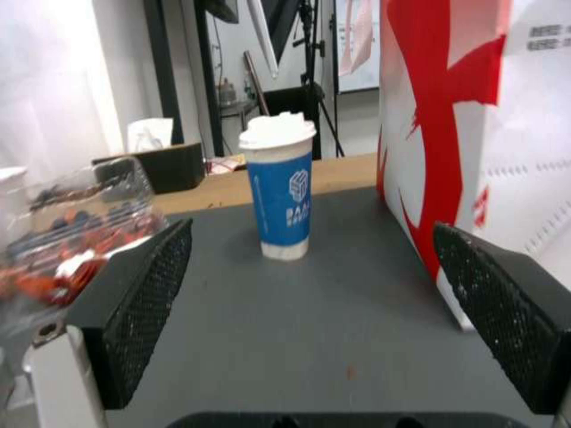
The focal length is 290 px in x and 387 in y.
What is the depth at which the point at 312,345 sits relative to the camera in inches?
9.48

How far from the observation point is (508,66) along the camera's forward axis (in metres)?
0.174

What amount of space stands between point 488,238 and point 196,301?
27.7cm

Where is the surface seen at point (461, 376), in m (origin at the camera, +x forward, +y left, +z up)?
(0.196, -0.119, -0.081)

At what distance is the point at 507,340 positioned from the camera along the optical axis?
0.271 feet

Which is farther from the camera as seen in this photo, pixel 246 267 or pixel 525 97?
pixel 246 267

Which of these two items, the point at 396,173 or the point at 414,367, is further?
the point at 396,173

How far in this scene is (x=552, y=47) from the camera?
0.562ft

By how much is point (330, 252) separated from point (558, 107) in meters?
0.231

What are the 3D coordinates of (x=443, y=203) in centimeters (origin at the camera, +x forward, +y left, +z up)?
(23.8, -12.9, 1.0)

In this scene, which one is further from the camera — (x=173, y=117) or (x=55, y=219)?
(x=173, y=117)

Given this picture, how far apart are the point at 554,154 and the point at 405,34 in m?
0.137

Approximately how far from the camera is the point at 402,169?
308 millimetres

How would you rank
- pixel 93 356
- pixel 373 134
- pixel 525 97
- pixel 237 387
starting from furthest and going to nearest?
pixel 373 134 → pixel 237 387 → pixel 525 97 → pixel 93 356

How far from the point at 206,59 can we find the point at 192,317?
1.189 m

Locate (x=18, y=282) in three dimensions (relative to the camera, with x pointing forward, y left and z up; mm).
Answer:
(336, 314, -56)

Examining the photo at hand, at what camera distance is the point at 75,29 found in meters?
0.694

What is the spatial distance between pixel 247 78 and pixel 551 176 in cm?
270.1

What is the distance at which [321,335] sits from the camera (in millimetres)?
248

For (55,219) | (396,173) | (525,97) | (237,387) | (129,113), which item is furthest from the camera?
(129,113)

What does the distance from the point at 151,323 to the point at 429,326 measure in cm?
22.0

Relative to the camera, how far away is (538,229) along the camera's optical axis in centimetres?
19.7

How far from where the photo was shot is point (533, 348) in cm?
7.3
